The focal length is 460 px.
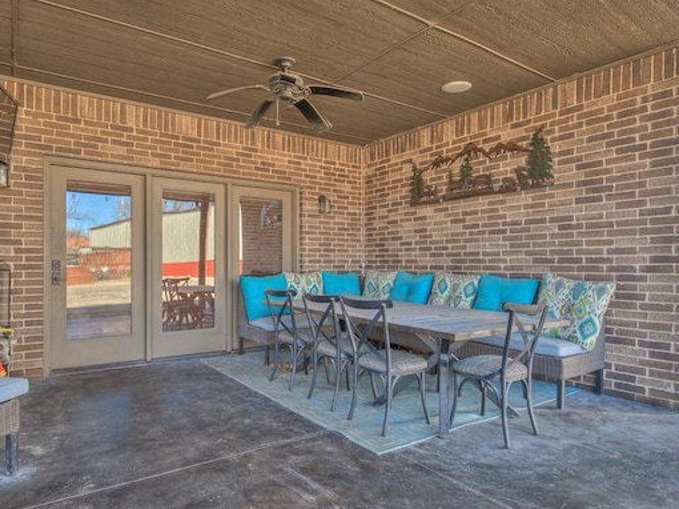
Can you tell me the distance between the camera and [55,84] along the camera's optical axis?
430cm

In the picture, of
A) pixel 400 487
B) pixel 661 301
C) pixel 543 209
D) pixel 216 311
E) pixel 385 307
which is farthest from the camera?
pixel 216 311

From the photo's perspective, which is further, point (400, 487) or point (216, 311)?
point (216, 311)

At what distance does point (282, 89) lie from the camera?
143 inches

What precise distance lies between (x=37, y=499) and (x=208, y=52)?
10.8 ft

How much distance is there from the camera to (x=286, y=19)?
10.6 ft

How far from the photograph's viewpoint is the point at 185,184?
17.3ft

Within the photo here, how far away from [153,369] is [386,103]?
12.3ft

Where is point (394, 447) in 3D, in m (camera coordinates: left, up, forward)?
(-0.33, -1.17, 2.79)

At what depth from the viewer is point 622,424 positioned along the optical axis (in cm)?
331

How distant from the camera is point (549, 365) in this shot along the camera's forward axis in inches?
140

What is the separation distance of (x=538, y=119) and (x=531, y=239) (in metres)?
1.19

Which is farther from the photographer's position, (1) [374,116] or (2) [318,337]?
(1) [374,116]

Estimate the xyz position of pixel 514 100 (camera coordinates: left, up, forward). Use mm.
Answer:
(-1804, 1598, 4905)

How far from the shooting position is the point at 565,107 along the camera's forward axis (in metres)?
4.50

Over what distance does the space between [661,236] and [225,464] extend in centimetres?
368

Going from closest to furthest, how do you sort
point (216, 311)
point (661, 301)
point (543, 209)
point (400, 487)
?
point (400, 487) < point (661, 301) < point (543, 209) < point (216, 311)

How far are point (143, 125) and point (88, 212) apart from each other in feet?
3.68

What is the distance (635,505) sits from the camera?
2.23 meters

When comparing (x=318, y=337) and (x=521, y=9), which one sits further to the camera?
(x=318, y=337)

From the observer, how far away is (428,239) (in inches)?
229

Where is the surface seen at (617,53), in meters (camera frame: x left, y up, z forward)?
(-2.25, 1.64, 3.92)

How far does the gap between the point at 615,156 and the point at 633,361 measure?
1.74 meters
